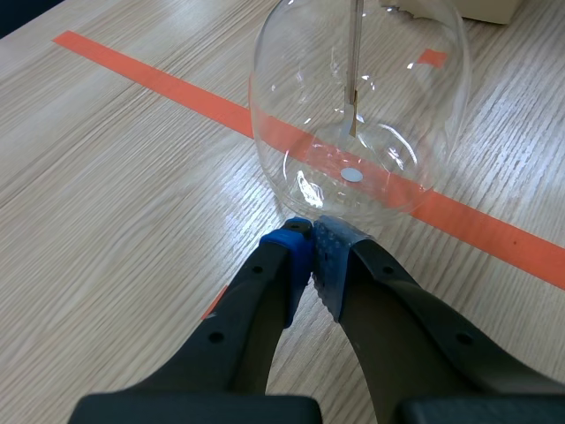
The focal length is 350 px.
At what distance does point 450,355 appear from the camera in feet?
0.20

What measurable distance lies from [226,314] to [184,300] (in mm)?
104

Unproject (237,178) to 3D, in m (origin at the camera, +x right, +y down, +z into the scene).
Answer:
(-0.028, -0.024, 0.204)

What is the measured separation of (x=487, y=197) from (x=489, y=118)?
0.187ft

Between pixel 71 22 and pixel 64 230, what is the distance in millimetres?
260

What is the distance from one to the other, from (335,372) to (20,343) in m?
0.15

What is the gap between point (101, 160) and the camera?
230 mm

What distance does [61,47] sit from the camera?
1.051ft

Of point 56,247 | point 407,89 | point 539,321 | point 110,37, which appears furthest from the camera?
point 110,37

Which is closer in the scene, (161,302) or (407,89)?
(161,302)

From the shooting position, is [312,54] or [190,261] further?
[312,54]

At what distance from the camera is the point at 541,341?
0.14 metres

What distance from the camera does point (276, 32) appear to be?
0.907 feet

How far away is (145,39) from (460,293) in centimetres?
31.6

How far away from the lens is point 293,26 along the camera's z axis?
278mm

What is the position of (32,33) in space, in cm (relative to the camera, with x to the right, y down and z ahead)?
(-25.3, -18.6, 34.4)

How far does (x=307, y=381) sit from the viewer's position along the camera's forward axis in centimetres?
14.3

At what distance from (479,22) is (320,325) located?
247 millimetres

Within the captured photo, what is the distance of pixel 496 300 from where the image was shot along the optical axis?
0.15 m

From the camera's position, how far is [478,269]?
0.513 ft

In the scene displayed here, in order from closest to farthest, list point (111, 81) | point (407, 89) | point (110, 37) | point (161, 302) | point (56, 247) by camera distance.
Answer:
point (161, 302) → point (56, 247) → point (407, 89) → point (111, 81) → point (110, 37)

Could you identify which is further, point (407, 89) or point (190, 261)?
point (407, 89)

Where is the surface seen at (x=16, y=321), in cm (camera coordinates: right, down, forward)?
(-13.8, 5.2, 17.6)
